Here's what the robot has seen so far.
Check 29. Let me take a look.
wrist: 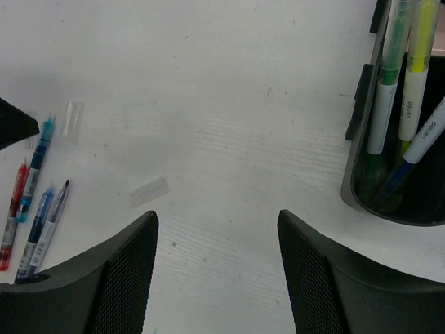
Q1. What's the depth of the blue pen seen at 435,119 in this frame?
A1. about 6.7 inches

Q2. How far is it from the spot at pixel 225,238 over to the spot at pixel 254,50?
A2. about 6.7 inches

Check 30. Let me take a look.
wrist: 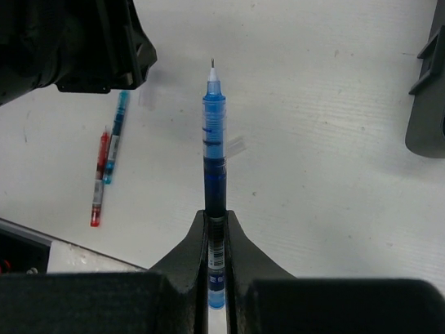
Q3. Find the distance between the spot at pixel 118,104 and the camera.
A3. about 15.0 inches

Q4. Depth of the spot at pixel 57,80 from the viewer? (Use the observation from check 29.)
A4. about 13.9 inches

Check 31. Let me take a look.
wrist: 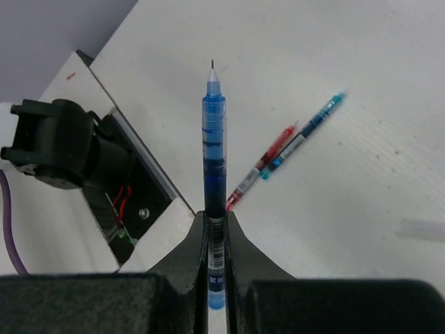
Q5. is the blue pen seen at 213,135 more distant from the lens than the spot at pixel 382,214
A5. no

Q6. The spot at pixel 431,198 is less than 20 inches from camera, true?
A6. yes

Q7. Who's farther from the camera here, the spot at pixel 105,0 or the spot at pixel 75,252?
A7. the spot at pixel 105,0

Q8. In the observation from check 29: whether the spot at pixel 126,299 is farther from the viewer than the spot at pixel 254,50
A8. no

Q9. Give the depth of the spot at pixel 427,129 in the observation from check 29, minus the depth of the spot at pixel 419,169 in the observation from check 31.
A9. -3.7 inches

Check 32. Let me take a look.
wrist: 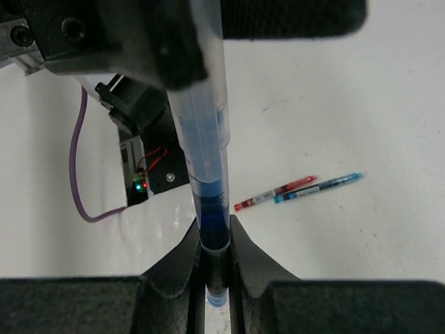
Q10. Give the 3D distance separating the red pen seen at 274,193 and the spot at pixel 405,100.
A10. about 8.6 inches

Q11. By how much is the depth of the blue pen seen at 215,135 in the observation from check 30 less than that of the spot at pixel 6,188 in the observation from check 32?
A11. 17.0 inches

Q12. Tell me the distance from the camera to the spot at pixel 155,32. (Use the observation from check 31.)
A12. about 19.8 inches

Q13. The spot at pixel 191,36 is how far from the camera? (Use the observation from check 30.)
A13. about 14.2 inches

